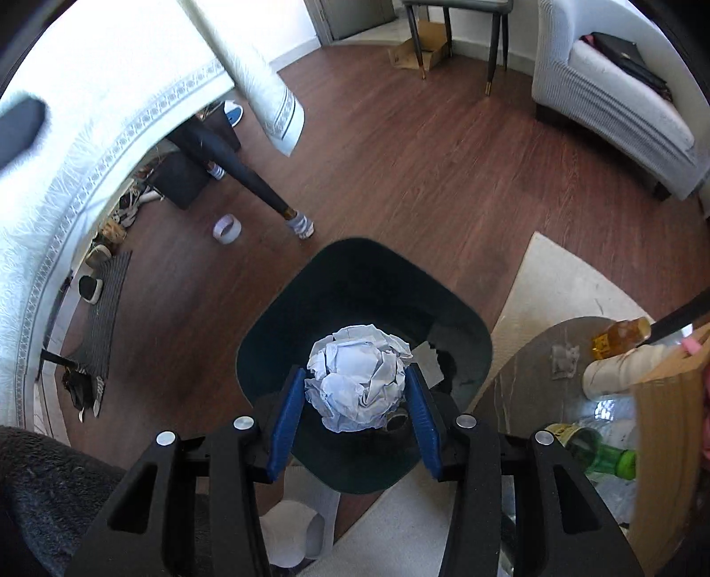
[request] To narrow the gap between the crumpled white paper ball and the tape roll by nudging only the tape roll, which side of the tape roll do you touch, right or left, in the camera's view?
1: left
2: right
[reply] 1
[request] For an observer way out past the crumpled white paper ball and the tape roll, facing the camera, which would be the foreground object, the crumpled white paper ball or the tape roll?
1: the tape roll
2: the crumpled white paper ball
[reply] 1
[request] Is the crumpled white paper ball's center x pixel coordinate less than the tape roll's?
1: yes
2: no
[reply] 2
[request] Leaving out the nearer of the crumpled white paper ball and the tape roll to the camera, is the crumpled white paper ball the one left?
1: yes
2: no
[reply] 2
